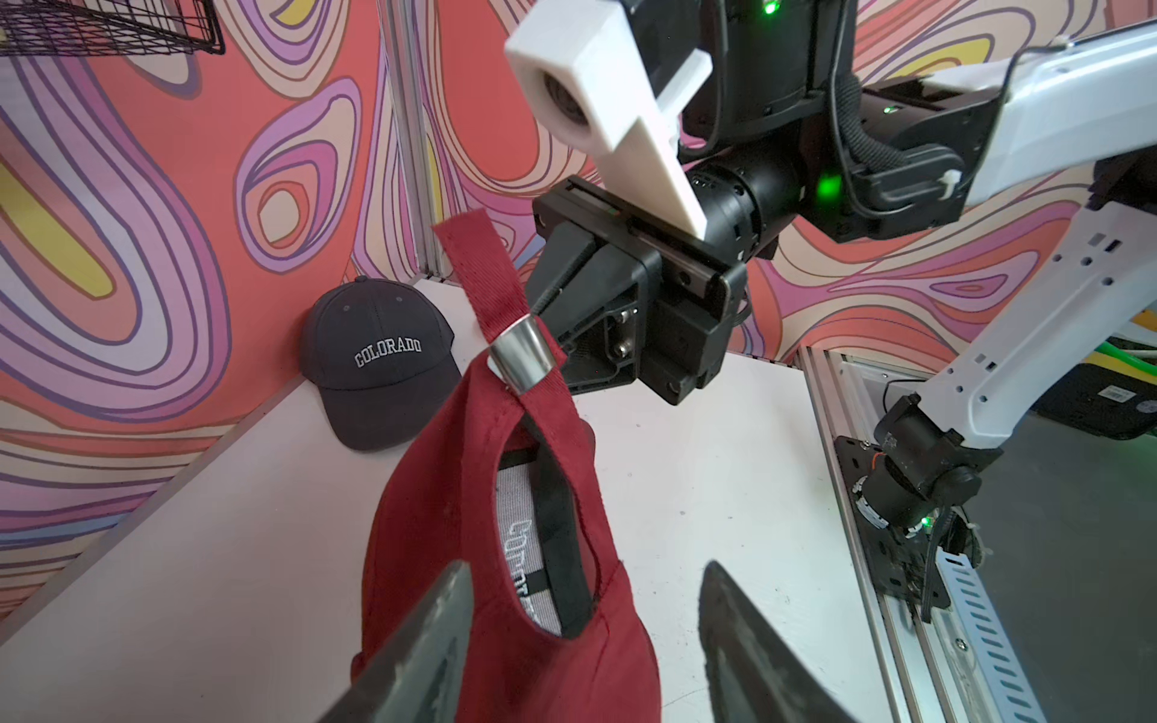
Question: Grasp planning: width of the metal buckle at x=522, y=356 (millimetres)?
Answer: 20 millimetres.

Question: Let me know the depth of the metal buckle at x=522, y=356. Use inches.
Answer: 5.5 inches.

